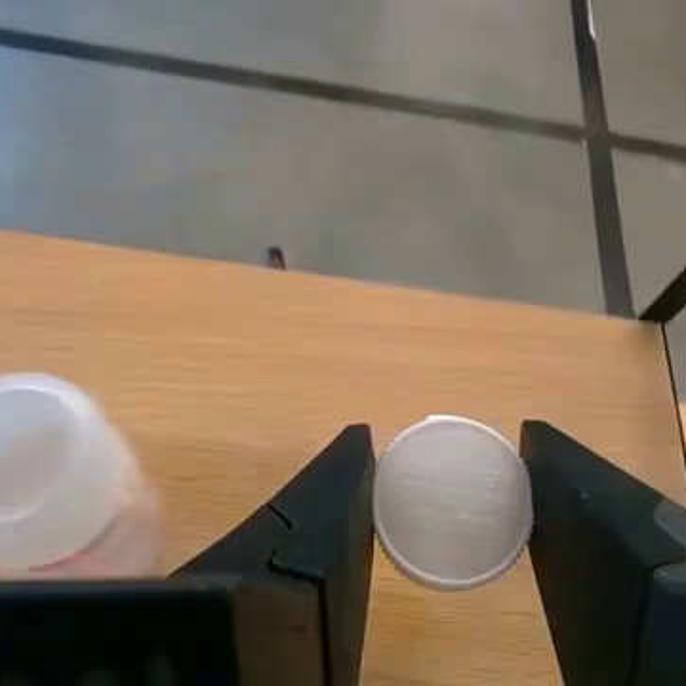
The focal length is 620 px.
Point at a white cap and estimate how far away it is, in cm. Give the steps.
Location: (450, 500)
Opposite edges: (453, 416), (453, 589)
Apparent size = 589 - 416 = 173 px
Actual size ≈ 2.6 cm
Distance from the camera = focal length · actual size / apparent size = 620 · 2.6 / 173 = 9.3 cm
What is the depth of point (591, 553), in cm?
7.1
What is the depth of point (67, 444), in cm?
10.5
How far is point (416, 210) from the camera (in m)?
1.458
